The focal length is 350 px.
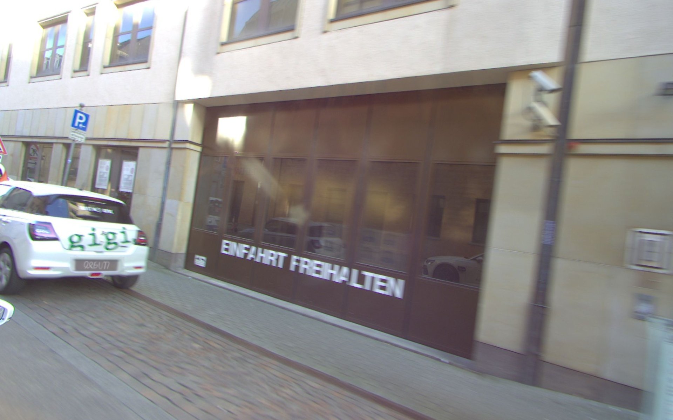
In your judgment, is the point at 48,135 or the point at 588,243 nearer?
the point at 588,243

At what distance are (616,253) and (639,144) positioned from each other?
49.4 inches

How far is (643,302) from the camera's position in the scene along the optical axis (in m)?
3.93

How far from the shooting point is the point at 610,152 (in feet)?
13.7

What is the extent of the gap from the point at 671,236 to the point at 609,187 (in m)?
0.78

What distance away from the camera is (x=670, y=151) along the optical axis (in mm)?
3878

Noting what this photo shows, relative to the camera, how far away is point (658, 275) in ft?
12.7

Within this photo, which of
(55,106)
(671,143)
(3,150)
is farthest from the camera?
(3,150)

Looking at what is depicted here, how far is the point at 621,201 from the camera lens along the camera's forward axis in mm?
4099

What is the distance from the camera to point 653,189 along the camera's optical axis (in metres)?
3.96

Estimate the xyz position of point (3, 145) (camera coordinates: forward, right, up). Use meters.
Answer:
(14.73, -14.23, 3.05)

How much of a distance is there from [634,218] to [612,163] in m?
0.67

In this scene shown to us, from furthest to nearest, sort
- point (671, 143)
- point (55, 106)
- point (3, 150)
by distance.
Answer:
point (3, 150), point (55, 106), point (671, 143)

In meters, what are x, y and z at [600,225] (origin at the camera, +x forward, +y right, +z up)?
(4.21, 3.20, -0.07)

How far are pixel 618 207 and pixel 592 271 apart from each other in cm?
79

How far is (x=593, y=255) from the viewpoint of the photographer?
4201 mm

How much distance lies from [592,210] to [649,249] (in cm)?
68

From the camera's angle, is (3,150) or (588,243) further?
(3,150)

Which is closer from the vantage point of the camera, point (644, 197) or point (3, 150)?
point (644, 197)

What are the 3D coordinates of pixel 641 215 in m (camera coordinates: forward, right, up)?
(4.01, 3.52, 0.04)

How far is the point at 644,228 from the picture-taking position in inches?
156

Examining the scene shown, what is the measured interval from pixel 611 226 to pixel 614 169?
26.4 inches

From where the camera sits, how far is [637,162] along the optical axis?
160 inches
